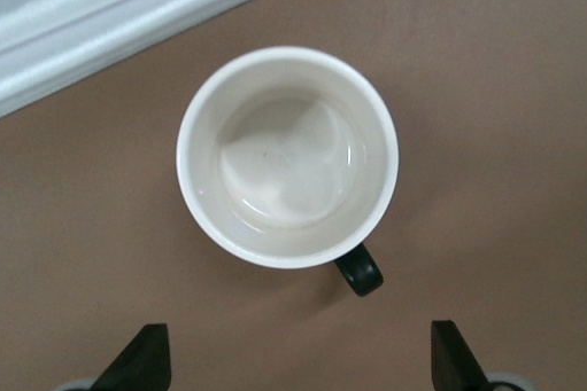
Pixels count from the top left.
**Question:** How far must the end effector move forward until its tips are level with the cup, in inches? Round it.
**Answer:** 4 in

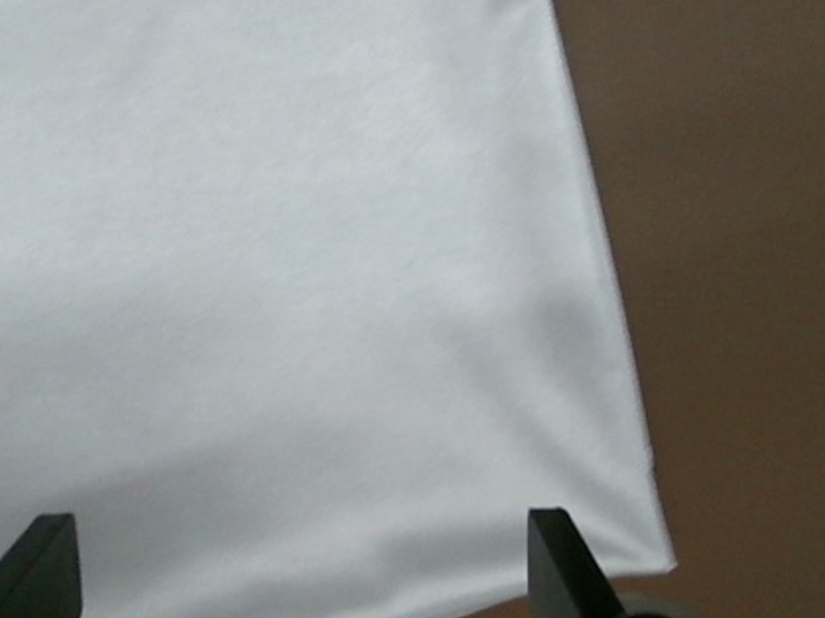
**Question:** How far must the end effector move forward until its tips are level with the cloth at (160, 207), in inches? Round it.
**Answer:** 6 in

